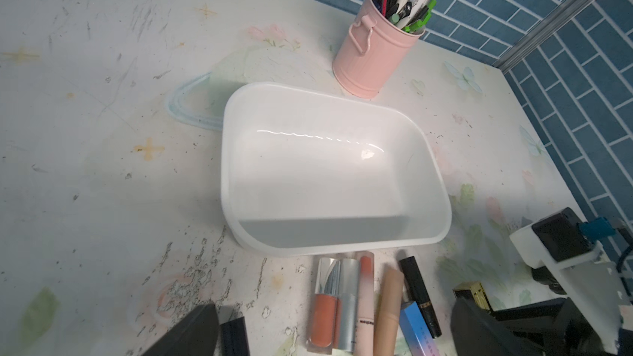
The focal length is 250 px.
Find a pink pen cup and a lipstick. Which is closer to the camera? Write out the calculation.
Pink pen cup: pixel (375, 47), depth ≈ 34.2 cm
Lipstick: pixel (408, 264), depth ≈ 29.4 cm
Compare the depths: 29.4 < 34.2
Closer to the camera: lipstick
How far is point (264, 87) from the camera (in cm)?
25.1
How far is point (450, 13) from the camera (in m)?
0.598
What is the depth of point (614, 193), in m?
0.551
